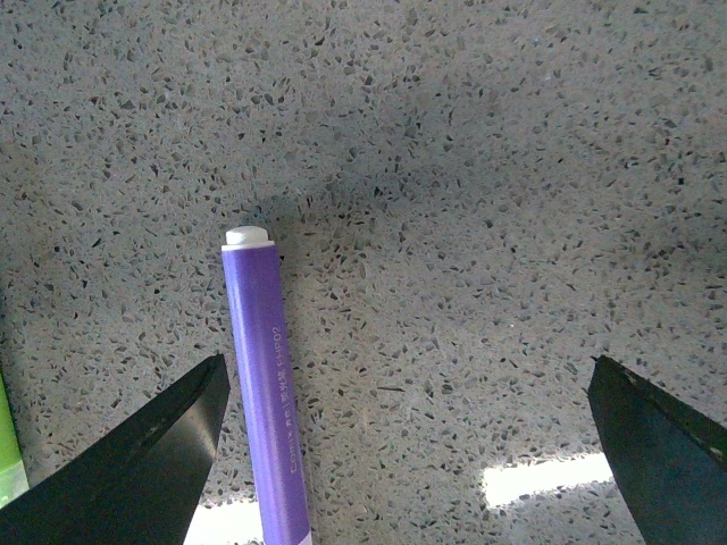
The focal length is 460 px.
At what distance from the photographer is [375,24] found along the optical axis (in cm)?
13.2

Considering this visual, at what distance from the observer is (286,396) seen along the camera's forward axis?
0.445 feet

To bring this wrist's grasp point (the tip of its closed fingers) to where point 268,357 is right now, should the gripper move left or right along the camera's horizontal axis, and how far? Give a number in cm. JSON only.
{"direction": "left", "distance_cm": 3.6}

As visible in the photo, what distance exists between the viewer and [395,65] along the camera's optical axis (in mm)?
133

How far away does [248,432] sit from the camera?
0.14 m

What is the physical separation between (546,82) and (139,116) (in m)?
0.12

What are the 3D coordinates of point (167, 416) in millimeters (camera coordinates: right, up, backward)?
(-33, -23, -77)

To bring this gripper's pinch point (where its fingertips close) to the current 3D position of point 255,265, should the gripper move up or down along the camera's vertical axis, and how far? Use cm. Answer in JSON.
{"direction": "up", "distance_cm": 2.5}

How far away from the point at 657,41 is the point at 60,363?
0.21 metres

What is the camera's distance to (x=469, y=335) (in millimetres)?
140

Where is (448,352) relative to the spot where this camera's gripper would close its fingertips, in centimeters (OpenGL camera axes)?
(1.8, -0.1, -3.9)

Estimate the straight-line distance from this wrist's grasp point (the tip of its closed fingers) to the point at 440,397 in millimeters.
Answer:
46

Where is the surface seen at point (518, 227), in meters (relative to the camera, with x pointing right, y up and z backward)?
(0.047, 0.016, -0.136)

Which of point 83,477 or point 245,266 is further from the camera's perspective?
point 245,266

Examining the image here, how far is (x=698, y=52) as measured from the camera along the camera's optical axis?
0.13 m

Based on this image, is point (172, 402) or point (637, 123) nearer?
point (172, 402)

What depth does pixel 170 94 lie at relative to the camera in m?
0.14

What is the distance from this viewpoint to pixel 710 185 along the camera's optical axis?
0.13 m

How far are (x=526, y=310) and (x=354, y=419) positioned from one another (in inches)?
2.50

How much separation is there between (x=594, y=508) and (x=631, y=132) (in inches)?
4.61

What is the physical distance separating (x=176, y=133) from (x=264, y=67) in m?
0.03

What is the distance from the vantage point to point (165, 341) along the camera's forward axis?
145 mm

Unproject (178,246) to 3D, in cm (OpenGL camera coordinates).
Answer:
(-5.7, 1.0, -14.1)

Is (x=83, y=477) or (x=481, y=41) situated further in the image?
(x=481, y=41)

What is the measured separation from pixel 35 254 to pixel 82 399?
0.05 m
